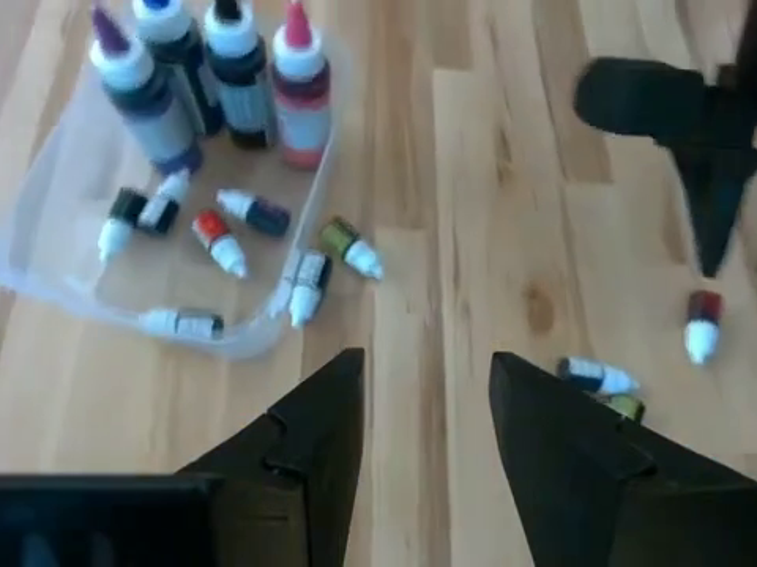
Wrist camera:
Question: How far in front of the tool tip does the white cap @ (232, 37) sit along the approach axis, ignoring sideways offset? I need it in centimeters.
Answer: 22.9

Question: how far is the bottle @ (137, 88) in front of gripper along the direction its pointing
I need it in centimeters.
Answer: 21.1

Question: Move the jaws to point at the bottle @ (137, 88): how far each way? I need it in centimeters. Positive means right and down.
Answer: [-15.4, -6.4]

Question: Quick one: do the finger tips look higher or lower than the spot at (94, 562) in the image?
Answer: higher

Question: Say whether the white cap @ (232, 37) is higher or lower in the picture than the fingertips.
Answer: higher

